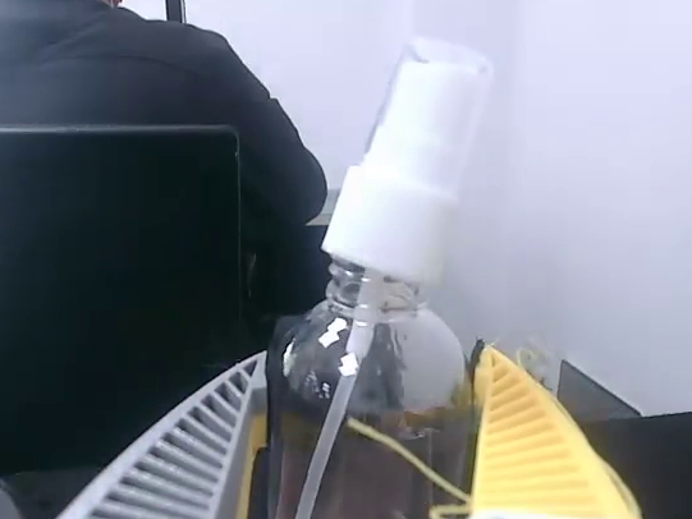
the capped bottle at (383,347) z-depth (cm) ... 11.8
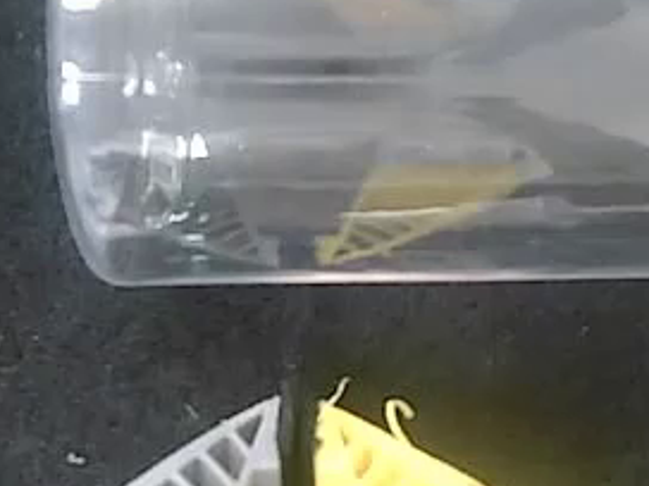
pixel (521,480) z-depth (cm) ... 13.3
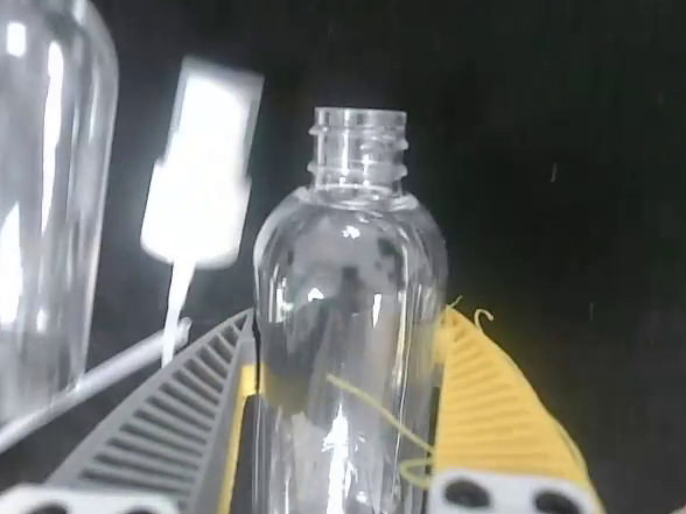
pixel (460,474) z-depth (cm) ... 7.7
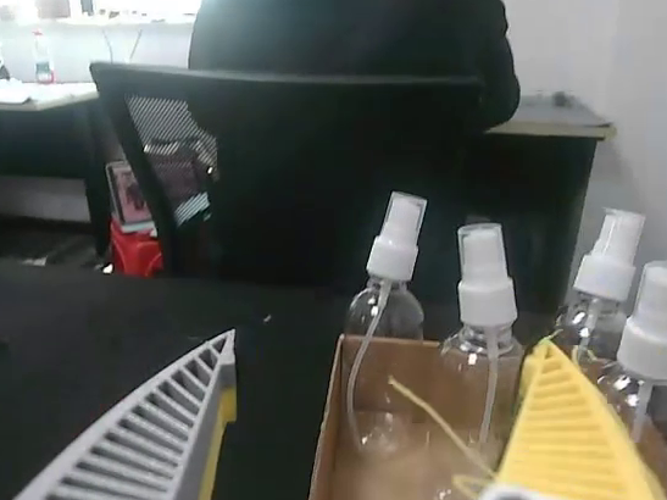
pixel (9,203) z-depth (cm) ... 225.1
